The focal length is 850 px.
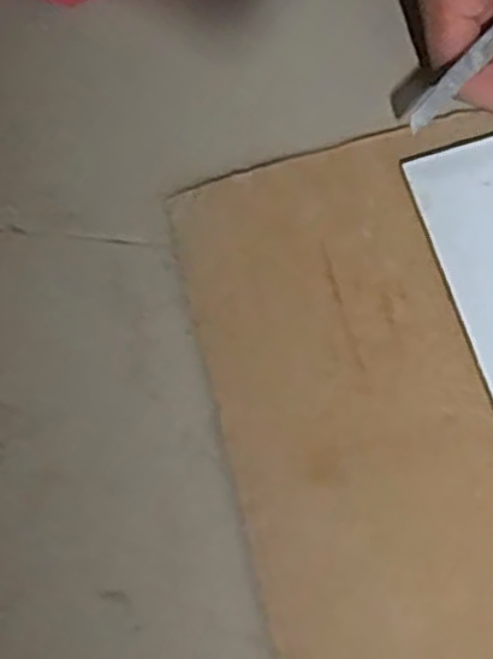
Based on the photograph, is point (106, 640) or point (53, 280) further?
point (53, 280)

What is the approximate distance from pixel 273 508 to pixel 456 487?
6.2 cm

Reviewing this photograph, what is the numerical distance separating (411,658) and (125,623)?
93 millimetres

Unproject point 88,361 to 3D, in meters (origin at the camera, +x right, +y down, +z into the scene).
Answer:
(-0.058, 0.010, 0.330)

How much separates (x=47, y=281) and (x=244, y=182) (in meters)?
0.086

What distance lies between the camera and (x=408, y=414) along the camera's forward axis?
0.999ft

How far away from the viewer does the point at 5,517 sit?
31.5 centimetres

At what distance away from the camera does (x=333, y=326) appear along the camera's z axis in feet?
1.041

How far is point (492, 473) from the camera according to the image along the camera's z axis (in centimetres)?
29.5

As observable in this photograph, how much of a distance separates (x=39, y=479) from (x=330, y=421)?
10.4 cm

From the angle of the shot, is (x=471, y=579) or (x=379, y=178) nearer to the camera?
(x=471, y=579)

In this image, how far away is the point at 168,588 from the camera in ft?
0.997

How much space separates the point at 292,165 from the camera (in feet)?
1.109

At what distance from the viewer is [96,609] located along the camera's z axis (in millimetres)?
305

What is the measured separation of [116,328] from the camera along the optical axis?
33.2cm

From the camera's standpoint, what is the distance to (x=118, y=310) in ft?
1.093

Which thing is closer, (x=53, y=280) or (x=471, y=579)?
(x=471, y=579)

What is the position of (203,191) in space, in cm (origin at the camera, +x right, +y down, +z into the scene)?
(-1.7, -5.6, 33.8)

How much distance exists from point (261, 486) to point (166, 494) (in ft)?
0.114

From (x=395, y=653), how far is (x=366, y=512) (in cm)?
4.2

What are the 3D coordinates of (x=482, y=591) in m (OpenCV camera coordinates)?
(0.077, 0.083, 0.286)
